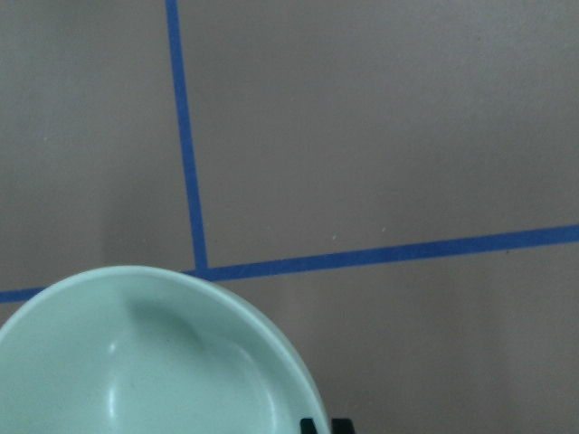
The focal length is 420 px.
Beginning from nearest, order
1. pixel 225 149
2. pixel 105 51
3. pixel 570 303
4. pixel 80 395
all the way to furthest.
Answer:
pixel 80 395, pixel 570 303, pixel 225 149, pixel 105 51

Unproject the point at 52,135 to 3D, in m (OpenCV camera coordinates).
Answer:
(-0.199, -0.068, 0.351)

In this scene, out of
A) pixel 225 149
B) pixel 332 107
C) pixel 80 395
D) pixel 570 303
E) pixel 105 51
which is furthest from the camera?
pixel 105 51

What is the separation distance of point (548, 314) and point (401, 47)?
18.8cm

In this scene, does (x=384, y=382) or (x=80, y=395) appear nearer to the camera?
(x=80, y=395)

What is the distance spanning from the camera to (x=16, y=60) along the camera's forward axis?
1.211 ft

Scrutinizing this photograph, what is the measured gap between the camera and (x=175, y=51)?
0.322 metres

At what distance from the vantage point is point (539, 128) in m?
0.249

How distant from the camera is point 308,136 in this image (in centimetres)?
28.8

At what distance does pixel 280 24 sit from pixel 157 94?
10.8cm

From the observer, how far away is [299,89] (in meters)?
0.293

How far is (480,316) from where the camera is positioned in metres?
0.250

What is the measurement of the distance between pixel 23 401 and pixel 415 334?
21.1 centimetres

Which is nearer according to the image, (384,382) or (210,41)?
(384,382)

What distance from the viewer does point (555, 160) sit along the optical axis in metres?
0.245

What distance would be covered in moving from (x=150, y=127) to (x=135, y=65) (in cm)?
5.4

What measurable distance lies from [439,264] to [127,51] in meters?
0.287

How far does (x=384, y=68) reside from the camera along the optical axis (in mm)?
277

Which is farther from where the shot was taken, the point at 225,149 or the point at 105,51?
the point at 105,51

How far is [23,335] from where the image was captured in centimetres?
18.3

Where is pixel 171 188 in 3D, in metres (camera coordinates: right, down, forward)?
(-0.089, -0.020, 0.316)

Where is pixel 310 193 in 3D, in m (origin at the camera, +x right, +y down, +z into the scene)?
(0.014, -0.015, 0.285)

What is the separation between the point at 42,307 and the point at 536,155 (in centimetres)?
27.5
